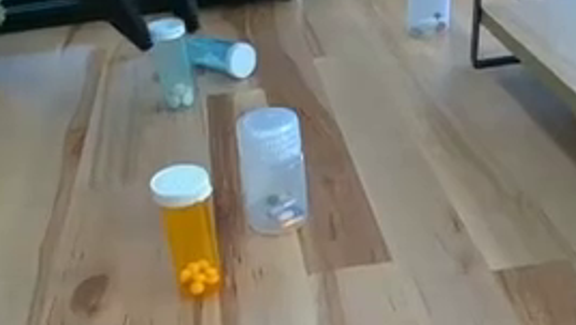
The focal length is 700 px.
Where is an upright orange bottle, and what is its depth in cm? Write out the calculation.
Pixel: (188, 227)
Endpoints: (174, 164), (208, 293)
Apparent size = √((208 - 174)² + (293 - 164)²) = 133 px
Physical size ≈ 6.5 cm
Distance from the camera = focal length · physical size / apparent size = 700 · 6.5 / 133 = 34.2 cm
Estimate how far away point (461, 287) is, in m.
0.332
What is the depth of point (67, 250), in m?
0.385
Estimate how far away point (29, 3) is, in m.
0.720
